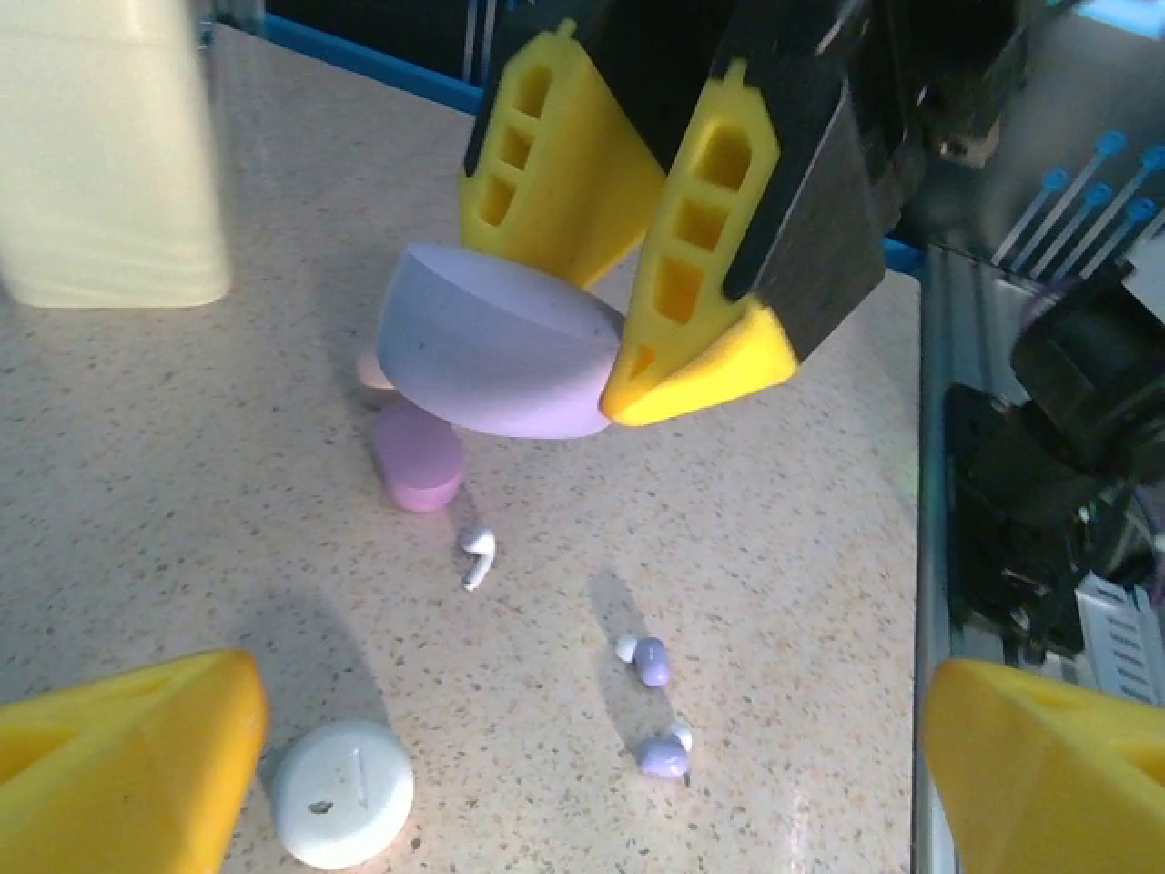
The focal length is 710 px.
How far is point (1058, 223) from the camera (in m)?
0.610
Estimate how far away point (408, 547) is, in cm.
34.1
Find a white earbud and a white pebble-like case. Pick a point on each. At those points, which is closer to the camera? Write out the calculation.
White earbud: pixel (479, 541), depth ≈ 33.9 cm
White pebble-like case: pixel (341, 792), depth ≈ 24.7 cm
Compare the depths: 24.7 < 33.9
Closer to the camera: white pebble-like case
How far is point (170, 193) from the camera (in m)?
0.363
